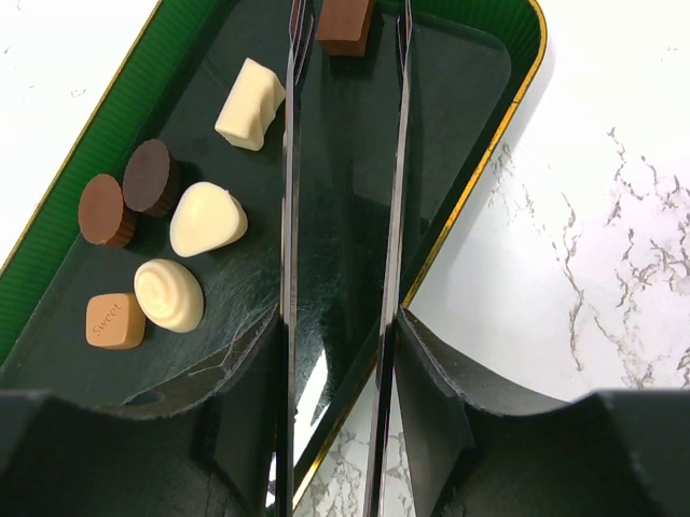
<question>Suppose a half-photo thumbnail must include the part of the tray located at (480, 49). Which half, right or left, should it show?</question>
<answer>Right.</answer>
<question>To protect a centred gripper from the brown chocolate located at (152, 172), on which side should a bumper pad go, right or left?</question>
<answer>Left.</answer>
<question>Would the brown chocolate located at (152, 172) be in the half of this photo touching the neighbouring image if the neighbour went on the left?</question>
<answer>Yes.</answer>
